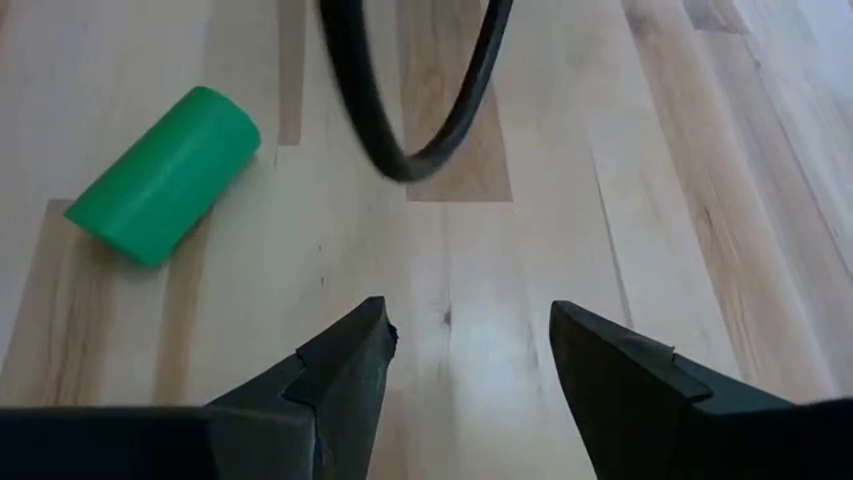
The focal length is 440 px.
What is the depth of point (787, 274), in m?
0.20
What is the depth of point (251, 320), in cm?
15.2
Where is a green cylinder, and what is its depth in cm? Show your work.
Location: (143, 204)
Opposite edges: (107, 243), (240, 110)
Span in the image = sqrt((240 - 107)^2 + (243 - 110)^2) = 188 px
True span: about 6.1 cm
Depth = focal length * true span / span in the image = 440 * 6.1 / 188 = 14.3 cm
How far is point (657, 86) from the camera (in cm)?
23.1
